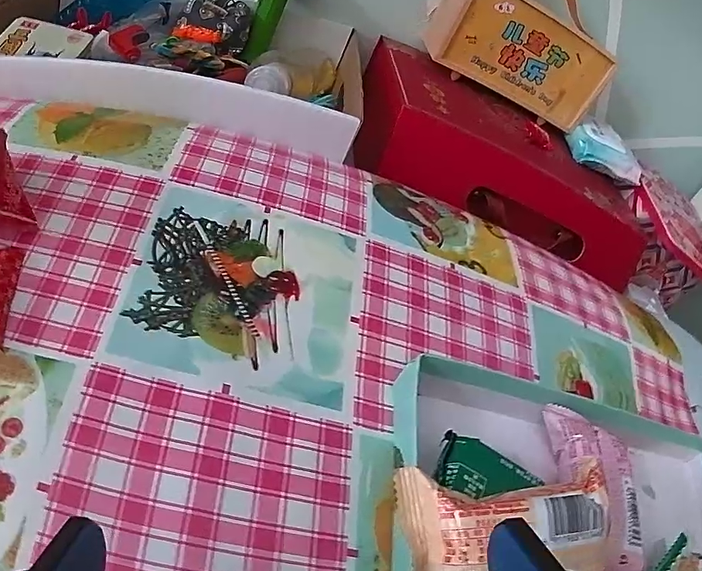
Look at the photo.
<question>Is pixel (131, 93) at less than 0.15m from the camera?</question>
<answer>no</answer>
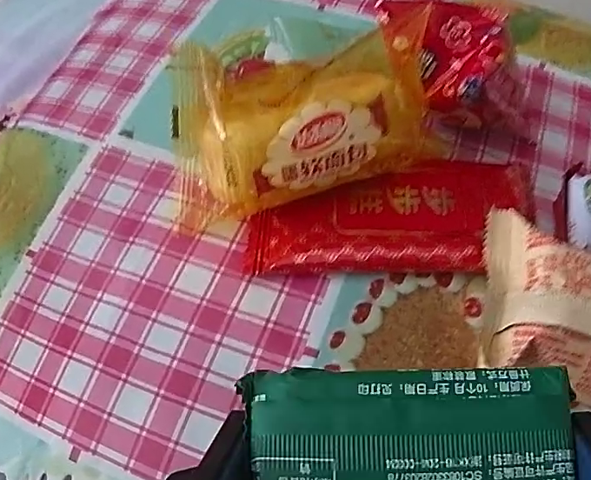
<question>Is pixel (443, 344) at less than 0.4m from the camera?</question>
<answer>yes</answer>
